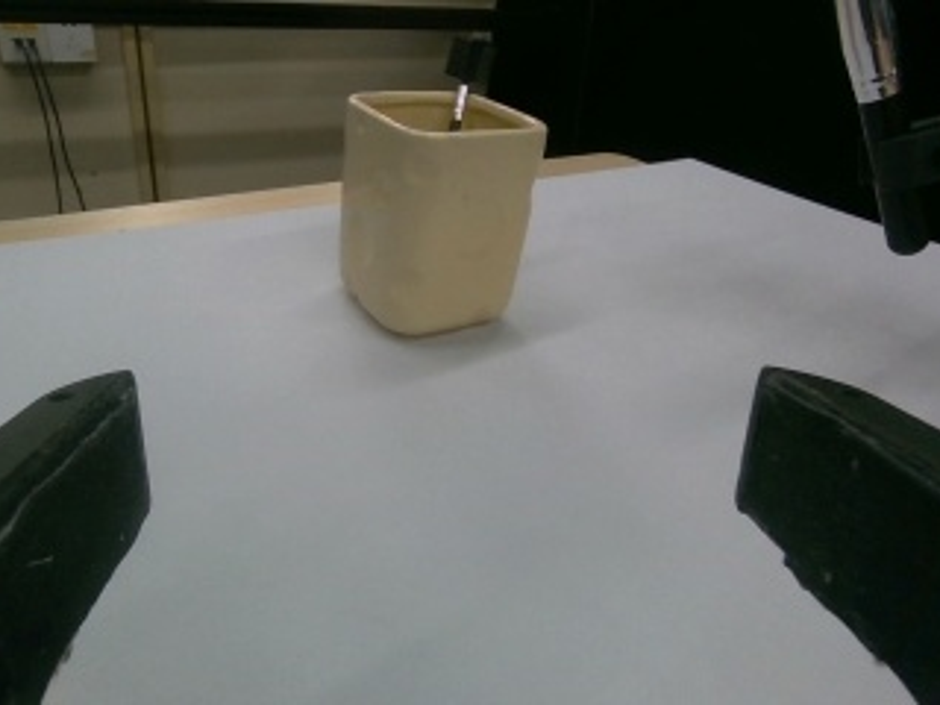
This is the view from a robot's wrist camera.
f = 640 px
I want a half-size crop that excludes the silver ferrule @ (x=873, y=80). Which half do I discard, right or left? right
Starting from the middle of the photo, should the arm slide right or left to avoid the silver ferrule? left
